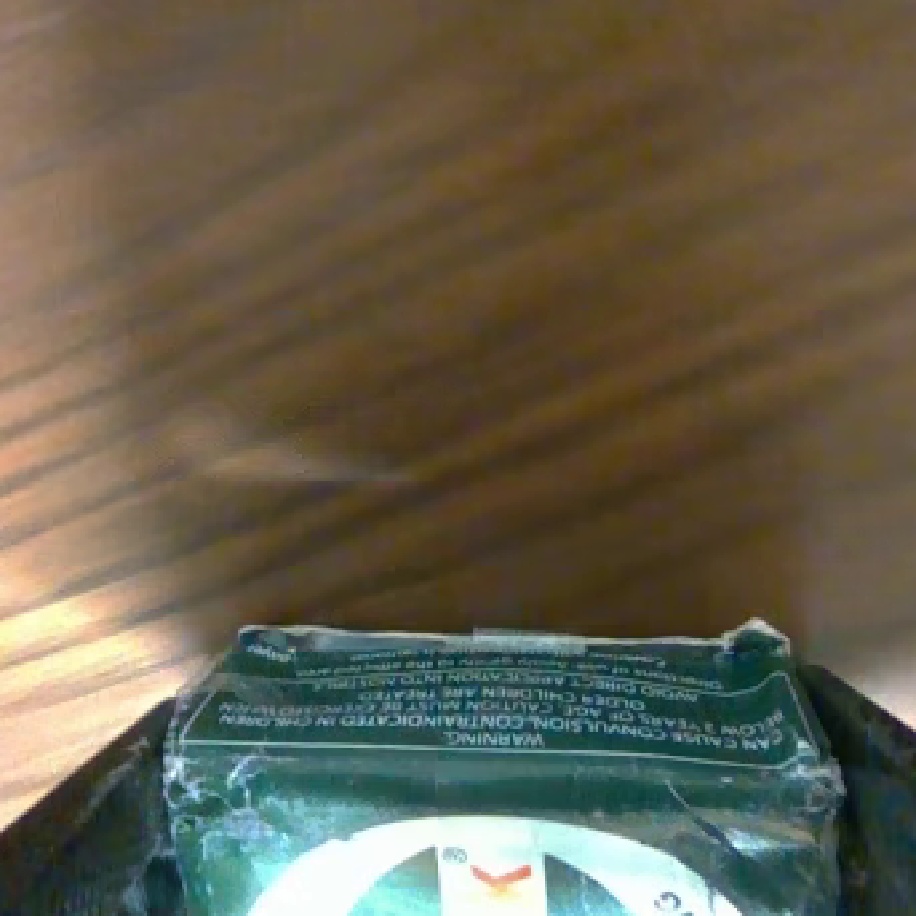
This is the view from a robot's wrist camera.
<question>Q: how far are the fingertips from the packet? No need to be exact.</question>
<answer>2cm</answer>
